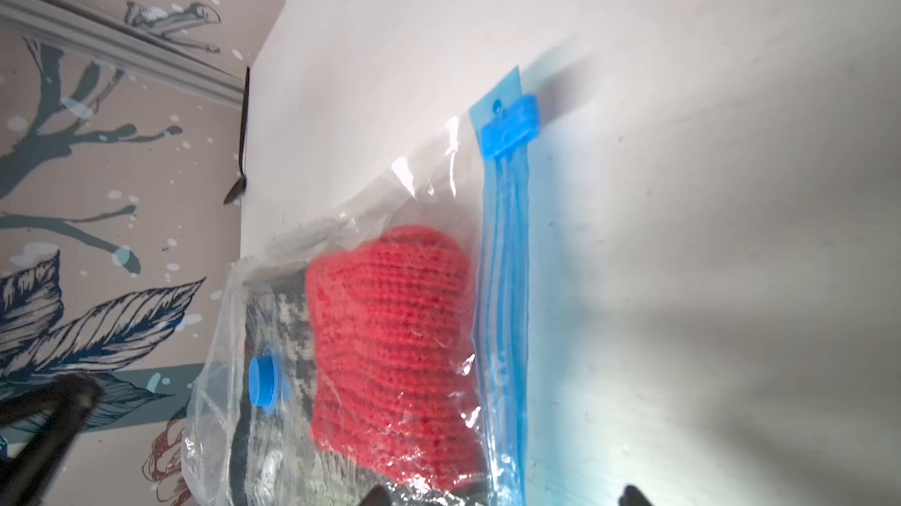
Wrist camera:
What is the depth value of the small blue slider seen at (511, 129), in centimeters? 13.2 cm
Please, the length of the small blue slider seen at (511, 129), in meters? 0.027 m
